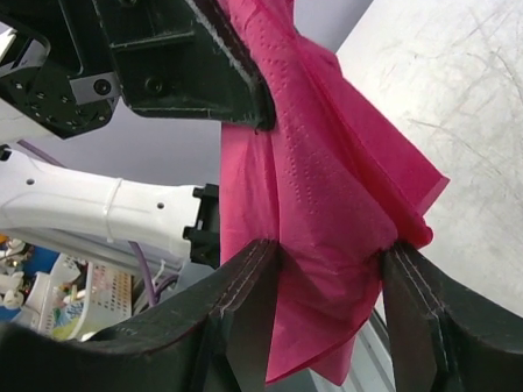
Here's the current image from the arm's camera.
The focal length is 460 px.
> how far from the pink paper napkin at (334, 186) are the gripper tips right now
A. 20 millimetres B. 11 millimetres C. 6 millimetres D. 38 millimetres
D
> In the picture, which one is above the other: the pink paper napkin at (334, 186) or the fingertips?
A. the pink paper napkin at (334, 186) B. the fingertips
A
